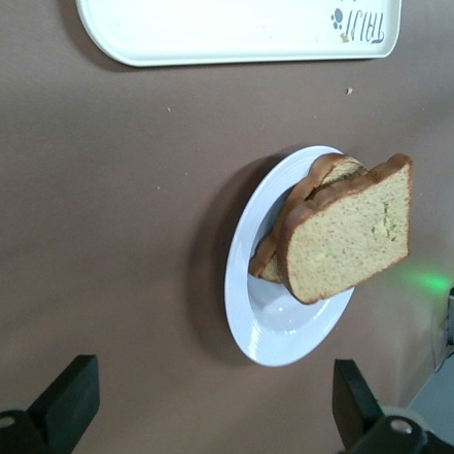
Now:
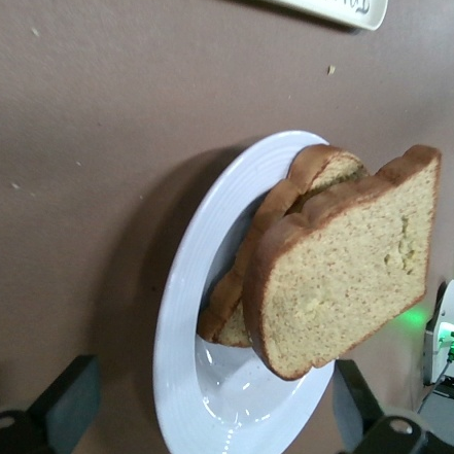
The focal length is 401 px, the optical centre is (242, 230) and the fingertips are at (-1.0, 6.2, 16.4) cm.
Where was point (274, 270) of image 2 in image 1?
[294, 234]
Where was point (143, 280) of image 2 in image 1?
[218, 239]
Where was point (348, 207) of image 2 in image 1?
[341, 197]
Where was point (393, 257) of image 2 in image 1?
[378, 229]
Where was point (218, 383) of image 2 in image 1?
[262, 305]
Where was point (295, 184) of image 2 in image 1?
[312, 181]
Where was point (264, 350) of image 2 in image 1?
[288, 283]
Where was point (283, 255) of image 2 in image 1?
[299, 225]
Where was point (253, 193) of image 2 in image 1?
[285, 187]
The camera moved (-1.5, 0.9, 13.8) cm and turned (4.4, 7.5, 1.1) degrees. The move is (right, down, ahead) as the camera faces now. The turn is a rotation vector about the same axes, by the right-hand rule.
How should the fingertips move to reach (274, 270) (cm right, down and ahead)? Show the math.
Same point in image 1: (294, 234)
Lens distortion: small
With the camera's turn undone = (294, 234) rotated by (-4.4, -7.5, -1.1) degrees = (242, 264)
Shift in x = 242 − 274 = -32 px
Pixels from centre = 242 − 242 = 0 px
Depth = (focal length × move right − pixels from centre × move ahead) ÷ shift = (401 × (-1.5) − 0 × 13.8) ÷ (-32) = (-601.5 − 0) ÷ (-32) = -601.5 ÷ (-32) = 18.8 cm
Right of the camera = (x − centre x) × depth ÷ focal length = (274 − 242) × 18.8 ÷ 401 = 1.5 cm
Down from the camera = (y − centre y) × depth ÷ focal length = (270 − 230) × 18.8 ÷ 401 = 1.9 cm
Offset = (right, down, depth) − fingertips = (1.5, 1.9, 18.8) − (-1.0, 6.2, 16.4) = (2.5, -4.3, 2.4) cm
Would closing now pinch that exact spot? no
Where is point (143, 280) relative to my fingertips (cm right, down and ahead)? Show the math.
Same point in image 1: (218, 239)
Lens distortion: small
With the camera's turn undone = (218, 239) rotated by (-4.4, -7.5, -1.1) degrees = (165, 271)
Shift in x = 165 − 143 = 22 px
Pixels from centre = 165 − 242 = -77 px
Depth = (focal length × move right − pixels from centre × move ahead) ÷ shift = (401 × (-1.5) − (-77) × 13.8) ÷ 22 = (-601.5 − (-1062.6)) ÷ 22 = 461.1 ÷ 22 = 21.0 cm
Right of the camera = (x − centre x) × depth ÷ focal length = (143 − 242) × 21.0 ÷ 401 = -5.2 cm
Down from the camera = (y − centre y) × depth ÷ focal length = (280 − 230) × 21.0 ÷ 401 = 2.6 cm
Offset = (right, down, depth) − fingertips = (-5.2, 2.6, 21.0) − (-1.0, 6.2, 16.4) = (-4.2, -3.6, 4.6) cm
Would closing now pinch that exact spot? no
